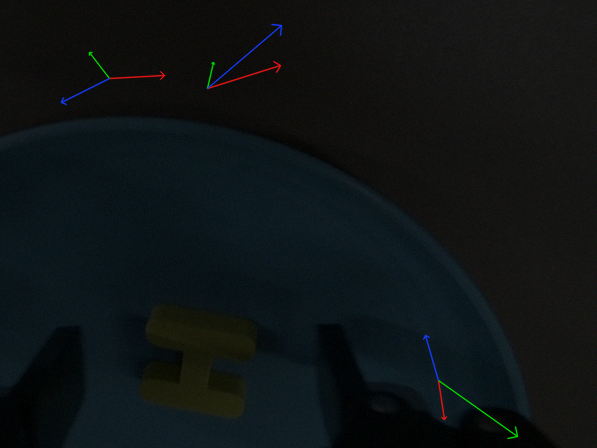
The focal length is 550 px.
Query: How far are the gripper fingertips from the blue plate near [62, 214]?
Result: Around 2 inches.
